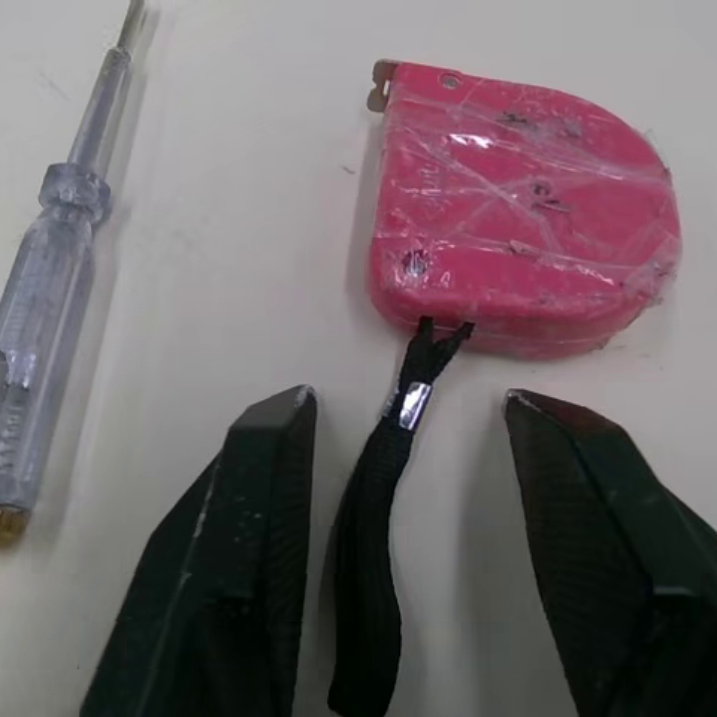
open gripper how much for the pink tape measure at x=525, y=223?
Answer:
0.057 metres
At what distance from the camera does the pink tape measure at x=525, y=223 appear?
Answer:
0.108 metres
